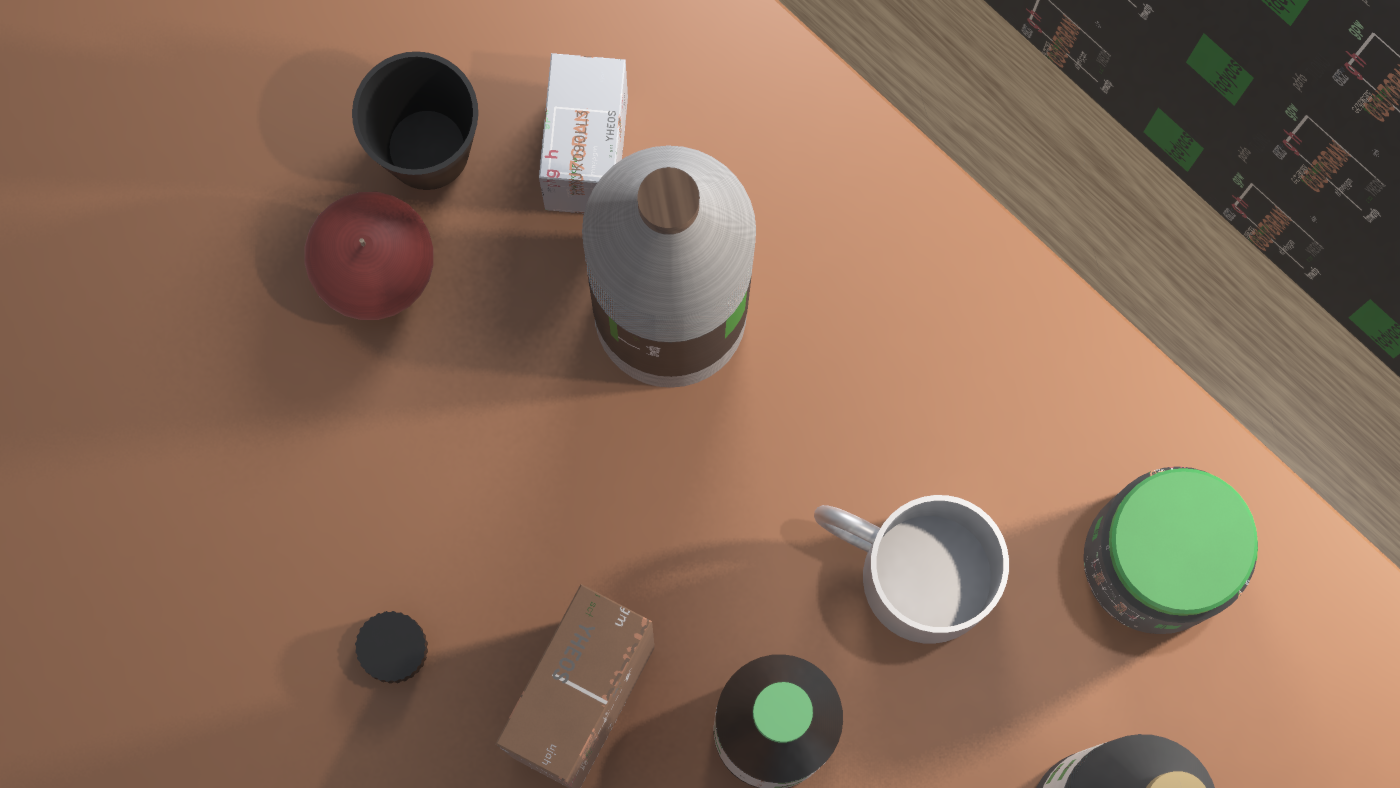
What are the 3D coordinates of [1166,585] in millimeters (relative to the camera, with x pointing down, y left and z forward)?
(103, -251, 1734)

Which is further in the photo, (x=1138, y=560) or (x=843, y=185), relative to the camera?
(x=843, y=185)

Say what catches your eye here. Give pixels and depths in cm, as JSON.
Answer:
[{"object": "jar", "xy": [1171, 550], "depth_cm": 173.7}, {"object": "bottle", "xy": [669, 264], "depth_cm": 159.0}]

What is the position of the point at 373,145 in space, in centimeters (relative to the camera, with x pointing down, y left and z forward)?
(-14.0, 18.4, 181.5)

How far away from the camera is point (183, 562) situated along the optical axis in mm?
1836

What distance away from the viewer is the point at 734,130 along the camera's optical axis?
187.7cm

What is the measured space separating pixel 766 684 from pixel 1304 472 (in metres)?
1.198

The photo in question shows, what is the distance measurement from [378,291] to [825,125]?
0.924 ft

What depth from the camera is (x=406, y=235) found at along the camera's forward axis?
1.805m

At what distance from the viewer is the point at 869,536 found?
1773 mm

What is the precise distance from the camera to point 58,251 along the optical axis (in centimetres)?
186.3

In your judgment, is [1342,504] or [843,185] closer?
[843,185]

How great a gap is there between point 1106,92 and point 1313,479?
0.375 m

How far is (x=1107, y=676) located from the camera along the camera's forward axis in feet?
6.003

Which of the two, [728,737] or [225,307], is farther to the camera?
[225,307]

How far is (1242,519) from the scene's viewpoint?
1740mm

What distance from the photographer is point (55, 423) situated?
6.063 ft

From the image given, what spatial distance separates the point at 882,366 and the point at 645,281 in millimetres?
287
